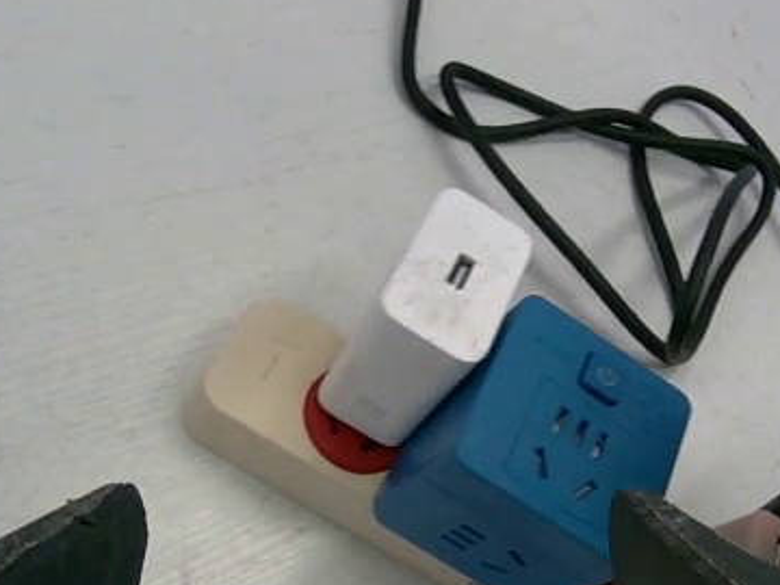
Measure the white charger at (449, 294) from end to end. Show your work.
Actual size ≈ 7.5 cm
Endpoints: (363, 432), (499, 216)
Size in pixels = √((499 − 363)² + (432 − 216)²) = 255 px
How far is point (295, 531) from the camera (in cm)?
27.9
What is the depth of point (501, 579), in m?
0.247
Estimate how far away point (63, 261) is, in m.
0.284
